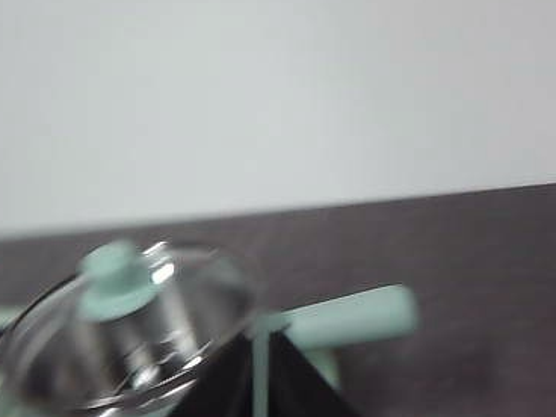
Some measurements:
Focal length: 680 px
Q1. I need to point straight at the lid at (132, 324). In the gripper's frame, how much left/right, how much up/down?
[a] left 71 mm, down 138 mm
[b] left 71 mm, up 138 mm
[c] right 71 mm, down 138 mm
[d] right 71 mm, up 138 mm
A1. [a]

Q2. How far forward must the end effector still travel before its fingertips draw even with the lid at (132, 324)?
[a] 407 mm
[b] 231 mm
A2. [b]

